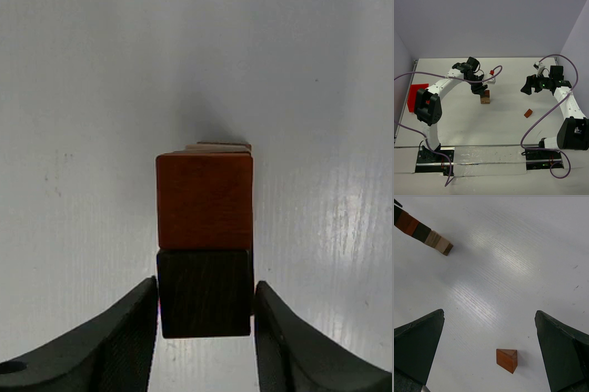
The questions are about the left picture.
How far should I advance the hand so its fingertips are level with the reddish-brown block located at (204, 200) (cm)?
1.4 cm.
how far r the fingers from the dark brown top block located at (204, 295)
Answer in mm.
7 mm.
